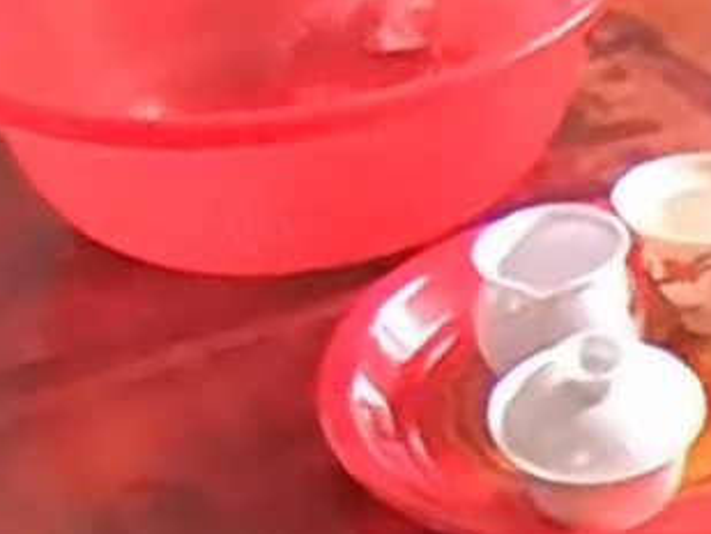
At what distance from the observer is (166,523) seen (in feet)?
2.563

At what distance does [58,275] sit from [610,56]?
0.370 meters

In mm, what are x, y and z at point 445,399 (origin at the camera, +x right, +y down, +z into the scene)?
(40, 59, 813)

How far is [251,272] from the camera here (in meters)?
0.930

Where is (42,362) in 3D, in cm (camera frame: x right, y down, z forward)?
(-14.9, 4.6, 89.1)

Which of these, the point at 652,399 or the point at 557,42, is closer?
the point at 652,399

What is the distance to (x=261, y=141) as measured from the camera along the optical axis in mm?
830

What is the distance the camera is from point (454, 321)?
0.838 metres

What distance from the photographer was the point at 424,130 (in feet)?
2.793

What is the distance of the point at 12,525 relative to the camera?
78.3 centimetres

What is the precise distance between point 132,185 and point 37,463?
0.140 m

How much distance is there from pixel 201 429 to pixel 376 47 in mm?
371

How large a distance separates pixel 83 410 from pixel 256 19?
355mm

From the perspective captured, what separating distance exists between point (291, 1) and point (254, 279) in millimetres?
267

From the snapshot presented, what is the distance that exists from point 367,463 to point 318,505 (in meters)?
0.038

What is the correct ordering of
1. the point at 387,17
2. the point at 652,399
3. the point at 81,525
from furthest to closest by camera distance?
the point at 387,17 → the point at 81,525 → the point at 652,399

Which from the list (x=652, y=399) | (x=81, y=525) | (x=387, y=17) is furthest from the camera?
(x=387, y=17)

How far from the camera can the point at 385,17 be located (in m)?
1.121

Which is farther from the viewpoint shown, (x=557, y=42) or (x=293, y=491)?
(x=557, y=42)

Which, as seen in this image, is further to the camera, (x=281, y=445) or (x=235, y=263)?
(x=235, y=263)

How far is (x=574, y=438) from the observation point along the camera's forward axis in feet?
2.254

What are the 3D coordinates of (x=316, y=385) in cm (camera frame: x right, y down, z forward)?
(-1.7, 5.3, 82.3)

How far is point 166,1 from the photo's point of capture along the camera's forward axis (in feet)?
3.621
